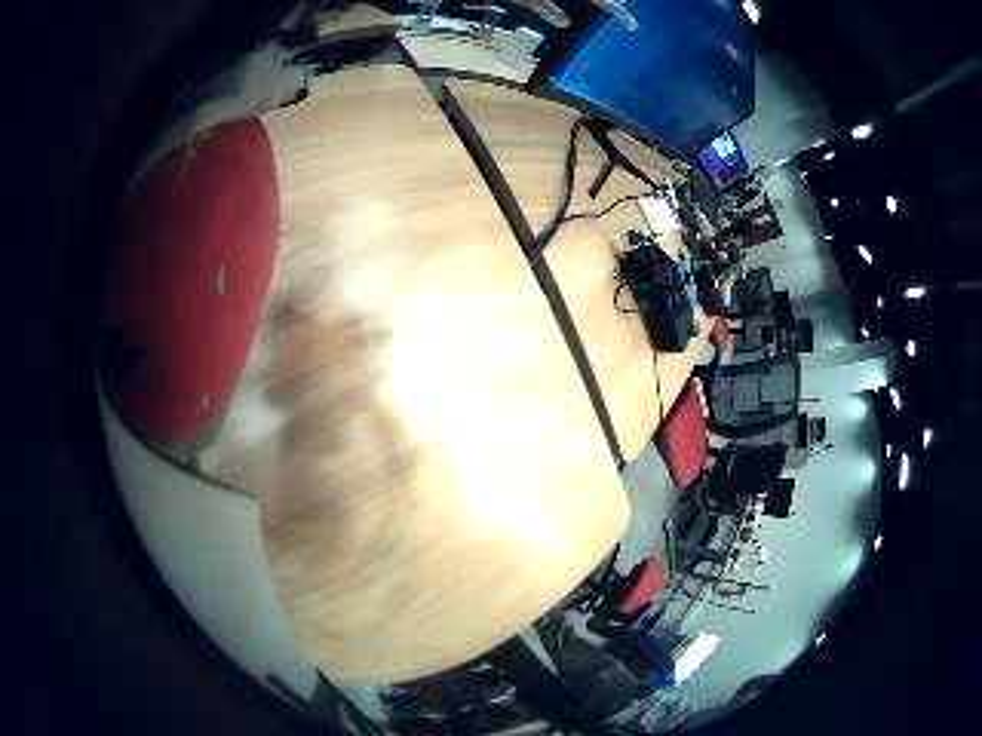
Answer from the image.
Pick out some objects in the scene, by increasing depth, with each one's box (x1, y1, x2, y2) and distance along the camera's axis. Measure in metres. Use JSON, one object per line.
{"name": "black cable", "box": [534, 117, 586, 258], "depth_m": 0.333}
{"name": "black electronic device", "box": [617, 230, 700, 353], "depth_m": 0.334}
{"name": "red chair", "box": [654, 380, 709, 488], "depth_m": 0.814}
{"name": "red chair", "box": [709, 316, 733, 353], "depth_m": 1.321}

